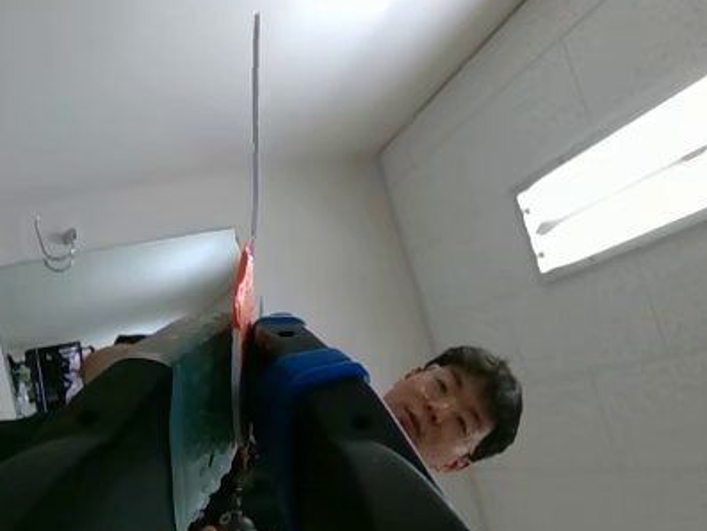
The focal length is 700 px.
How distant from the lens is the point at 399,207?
303.2 cm

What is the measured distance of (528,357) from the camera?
243.2 cm

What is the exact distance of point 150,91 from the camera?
206.3 cm

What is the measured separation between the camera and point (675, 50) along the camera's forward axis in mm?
1682

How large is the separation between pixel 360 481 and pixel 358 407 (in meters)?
0.019

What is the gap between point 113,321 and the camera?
280.8cm

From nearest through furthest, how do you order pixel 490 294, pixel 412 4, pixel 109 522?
pixel 109 522
pixel 412 4
pixel 490 294

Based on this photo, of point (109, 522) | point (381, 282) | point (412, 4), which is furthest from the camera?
point (381, 282)

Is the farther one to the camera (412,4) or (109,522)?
(412,4)

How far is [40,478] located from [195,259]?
9.222ft

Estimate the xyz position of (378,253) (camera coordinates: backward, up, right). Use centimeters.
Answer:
(-303.4, 4.6, 10.4)

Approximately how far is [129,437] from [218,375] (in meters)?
0.030

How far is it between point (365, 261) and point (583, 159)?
119.0cm

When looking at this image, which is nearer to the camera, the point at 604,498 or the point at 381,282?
the point at 604,498

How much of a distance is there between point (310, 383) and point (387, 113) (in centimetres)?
265.6

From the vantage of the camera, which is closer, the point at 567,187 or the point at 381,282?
the point at 567,187

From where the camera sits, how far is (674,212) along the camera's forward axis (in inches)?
69.54

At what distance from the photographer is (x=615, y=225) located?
195.2 centimetres

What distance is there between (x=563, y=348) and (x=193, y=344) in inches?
89.54

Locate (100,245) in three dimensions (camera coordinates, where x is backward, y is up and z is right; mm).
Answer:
(-2627, 78, -968)

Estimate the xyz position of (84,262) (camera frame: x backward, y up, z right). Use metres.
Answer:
(-2.638, 0.011, -1.038)

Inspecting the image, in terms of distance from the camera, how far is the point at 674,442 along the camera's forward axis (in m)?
1.916

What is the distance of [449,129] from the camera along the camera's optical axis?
257.5cm
